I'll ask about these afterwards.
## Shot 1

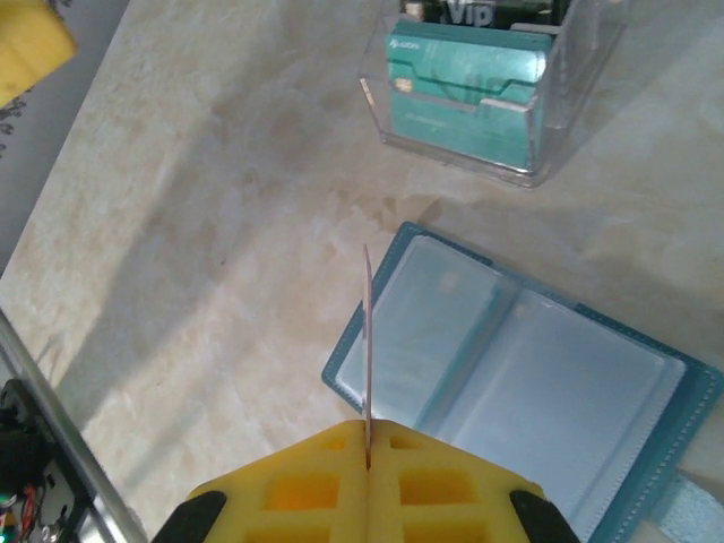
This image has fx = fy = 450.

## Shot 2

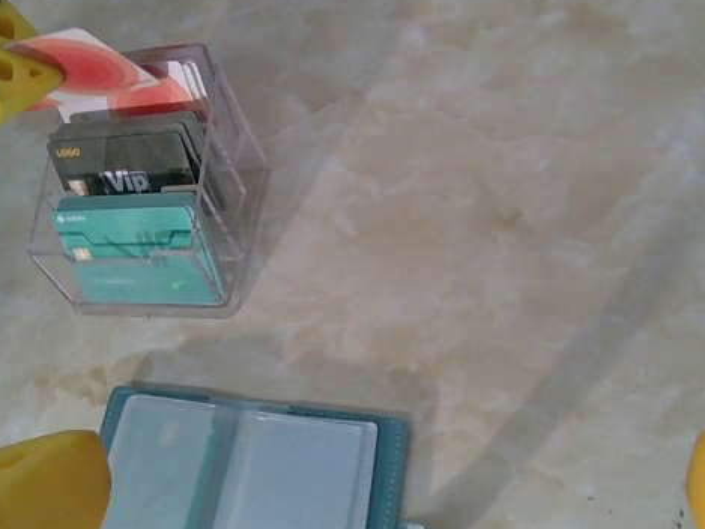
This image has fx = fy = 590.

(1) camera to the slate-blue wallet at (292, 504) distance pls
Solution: The slate-blue wallet at (292, 504) sits about 25.9 cm away.
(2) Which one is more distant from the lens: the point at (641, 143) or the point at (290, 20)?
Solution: The more distant is the point at (290, 20).
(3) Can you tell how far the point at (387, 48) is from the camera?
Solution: Estimated at 35.7 cm.
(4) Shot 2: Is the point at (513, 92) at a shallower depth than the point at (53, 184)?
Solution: yes
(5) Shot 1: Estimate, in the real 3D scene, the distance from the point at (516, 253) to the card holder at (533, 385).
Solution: Roughly 6.4 cm in a straight line.
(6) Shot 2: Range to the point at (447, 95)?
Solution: 32.8 cm.
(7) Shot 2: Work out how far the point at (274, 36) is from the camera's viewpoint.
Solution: Depth: 39.6 cm.
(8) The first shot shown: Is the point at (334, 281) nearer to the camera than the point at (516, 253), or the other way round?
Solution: Closer: the point at (516, 253)
